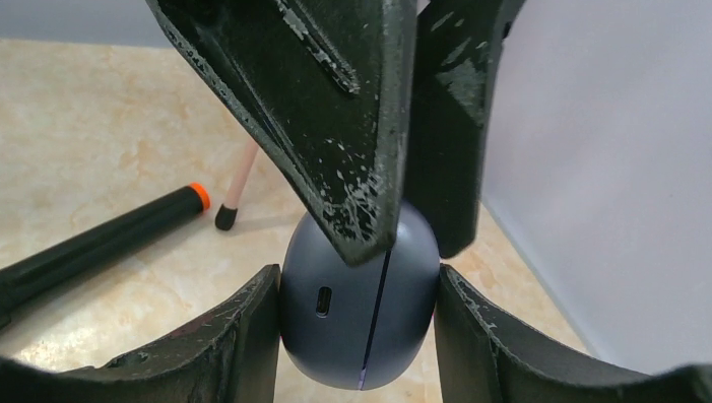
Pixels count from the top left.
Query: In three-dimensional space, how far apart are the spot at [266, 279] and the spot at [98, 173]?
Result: 41.6 cm
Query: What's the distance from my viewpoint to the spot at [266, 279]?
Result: 12.7 cm
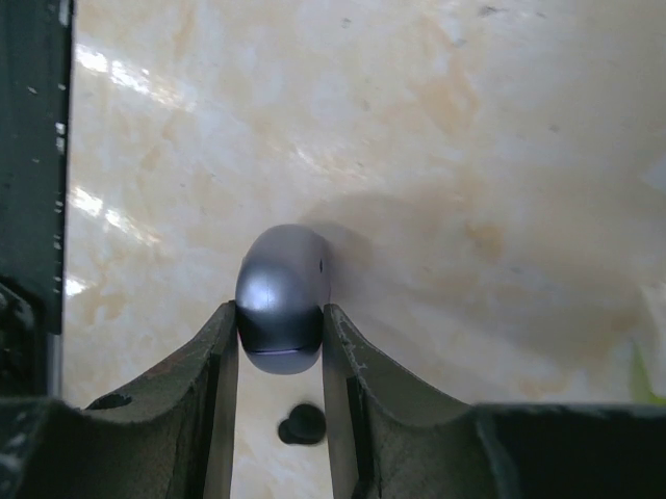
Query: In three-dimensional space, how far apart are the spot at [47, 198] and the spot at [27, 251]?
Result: 5.0 cm
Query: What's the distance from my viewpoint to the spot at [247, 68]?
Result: 17.6 cm
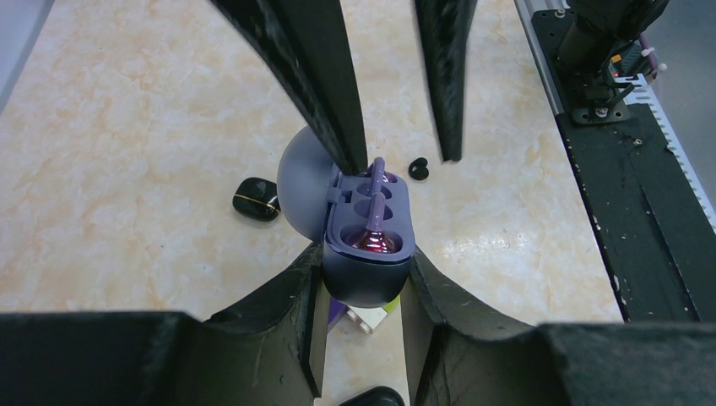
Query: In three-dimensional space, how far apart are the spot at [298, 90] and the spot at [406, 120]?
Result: 38.9 cm
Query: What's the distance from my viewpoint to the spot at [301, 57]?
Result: 7.2 cm
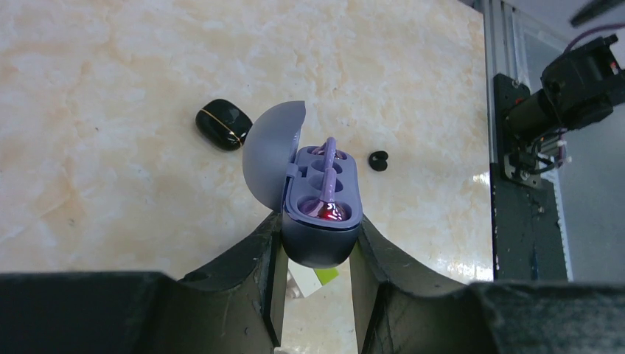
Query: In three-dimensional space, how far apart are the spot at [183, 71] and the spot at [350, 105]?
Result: 19.7 cm
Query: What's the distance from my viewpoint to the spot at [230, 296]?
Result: 4.5 cm
